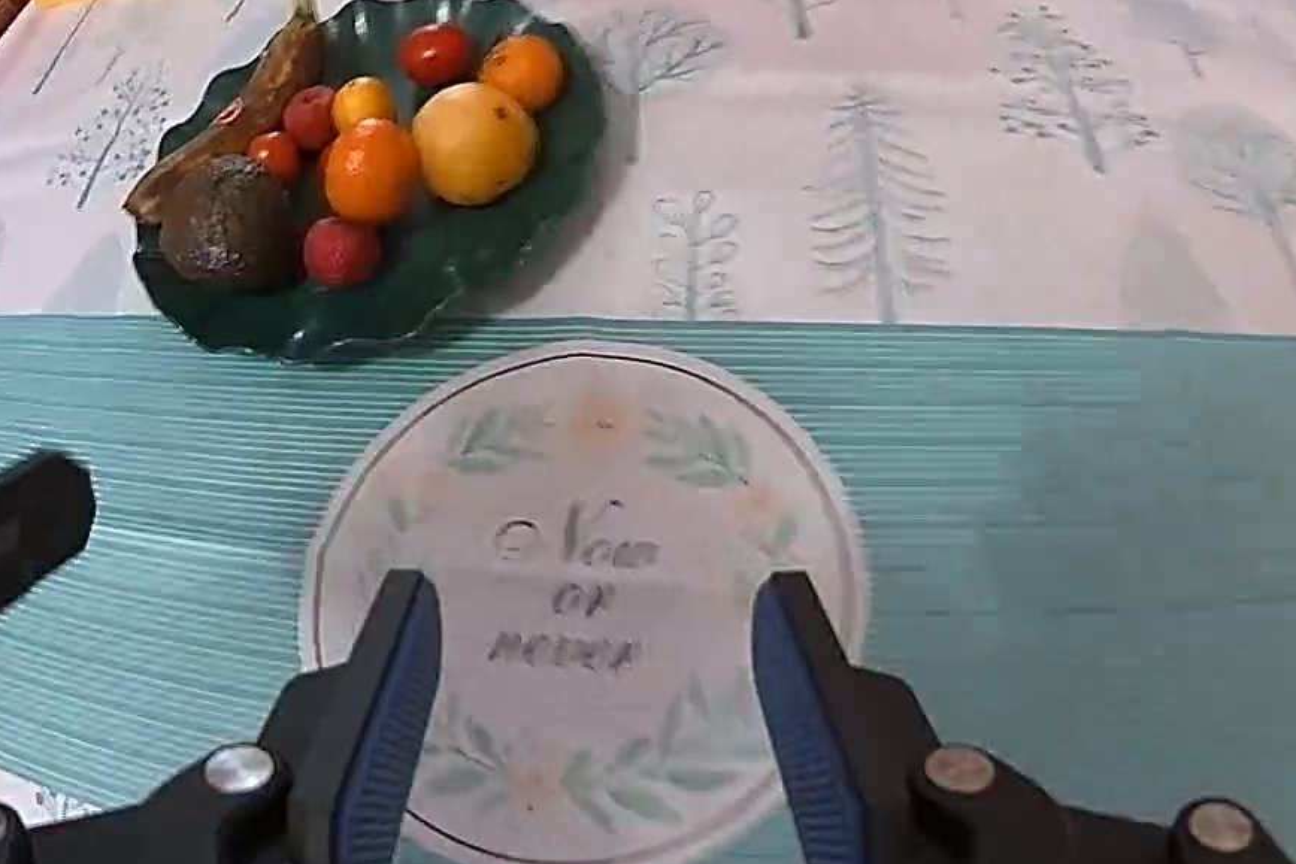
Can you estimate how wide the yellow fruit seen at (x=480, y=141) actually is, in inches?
Approximately 2 in

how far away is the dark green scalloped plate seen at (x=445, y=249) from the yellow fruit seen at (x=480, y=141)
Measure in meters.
Approximately 0.05 m

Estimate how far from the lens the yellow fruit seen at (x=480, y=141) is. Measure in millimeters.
Approximately 377 mm

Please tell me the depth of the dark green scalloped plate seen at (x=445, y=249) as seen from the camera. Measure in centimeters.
Approximately 40 cm

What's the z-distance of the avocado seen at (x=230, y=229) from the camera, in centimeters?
Approximately 36 cm

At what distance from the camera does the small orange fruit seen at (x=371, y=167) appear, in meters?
Approximately 0.37 m

